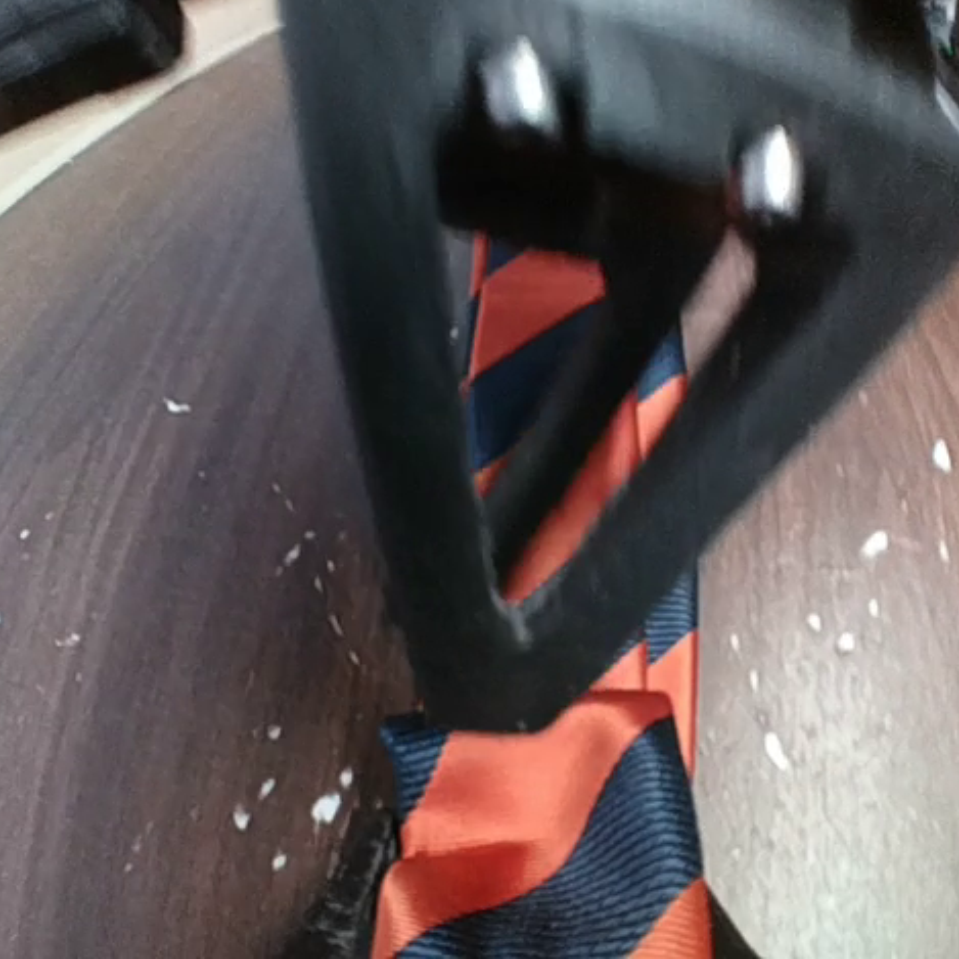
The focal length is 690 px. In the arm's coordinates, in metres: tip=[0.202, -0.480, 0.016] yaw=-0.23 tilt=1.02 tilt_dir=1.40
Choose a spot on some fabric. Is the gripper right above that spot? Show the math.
Fabric: pixel (546, 845)
Going straight down, the gripper lands at: (515, 846)
Error right in the picture ≈ 0.005 m
Error up in the picture ≈ -0.001 m
Picture right, in the arm's axes = (cos(yaw), sin(yaw)) = (cos(-0.23), sin(-0.23)) = (0.974, -0.228)
Picture up, in the arm's axes = (-sin(yaw), cos(yaw)) = (0.228, 0.974)
Move = error right × picture right + error up × picture up = 0.005 × (0.974, -0.228) + (-0.001) × (0.228, 0.974) = (0.005, -0.002) m
Target = tip + move = (0.202, -0.480) + (0.005, -0.002) = (0.207, -0.482) m
Distance to move = √(0.005² + (-0.002)²) = 0.005 m
Lined up (within 0.02 m)? 0.005 < 0.02, so yes
